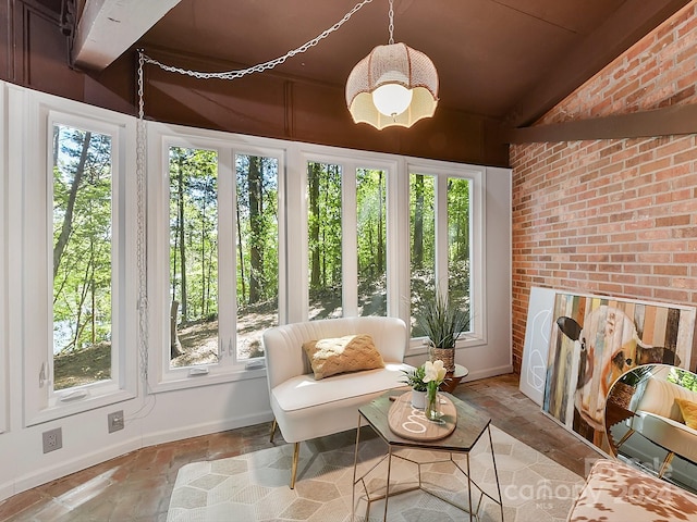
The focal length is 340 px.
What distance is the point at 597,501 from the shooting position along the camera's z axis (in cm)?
129

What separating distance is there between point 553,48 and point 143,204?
3.61 metres

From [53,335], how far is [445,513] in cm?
260

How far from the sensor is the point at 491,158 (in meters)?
3.86

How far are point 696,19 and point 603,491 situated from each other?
9.24 feet

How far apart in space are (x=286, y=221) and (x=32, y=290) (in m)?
1.74

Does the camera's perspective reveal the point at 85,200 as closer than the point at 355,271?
Yes

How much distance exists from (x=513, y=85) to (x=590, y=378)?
2737 millimetres

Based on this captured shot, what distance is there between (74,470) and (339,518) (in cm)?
174

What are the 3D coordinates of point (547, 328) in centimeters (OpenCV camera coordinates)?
(181, 62, 313)

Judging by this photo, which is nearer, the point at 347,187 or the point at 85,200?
the point at 85,200

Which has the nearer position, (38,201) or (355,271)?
(38,201)

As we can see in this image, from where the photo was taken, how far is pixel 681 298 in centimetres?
225

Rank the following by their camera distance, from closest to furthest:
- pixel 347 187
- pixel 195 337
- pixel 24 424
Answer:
pixel 24 424 < pixel 195 337 < pixel 347 187

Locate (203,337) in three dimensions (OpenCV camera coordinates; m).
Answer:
(-1.17, 0.62, 2.77)

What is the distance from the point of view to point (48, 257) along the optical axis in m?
2.17

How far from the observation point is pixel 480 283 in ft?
12.5

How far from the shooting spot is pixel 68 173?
7.55 ft

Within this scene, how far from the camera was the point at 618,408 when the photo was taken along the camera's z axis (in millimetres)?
2223

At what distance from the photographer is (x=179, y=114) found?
2662 mm

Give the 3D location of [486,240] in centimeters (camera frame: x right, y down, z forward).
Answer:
(153, -22, 381)

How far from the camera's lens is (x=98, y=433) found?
7.59 ft

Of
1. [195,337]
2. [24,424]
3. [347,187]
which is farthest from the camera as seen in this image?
[347,187]
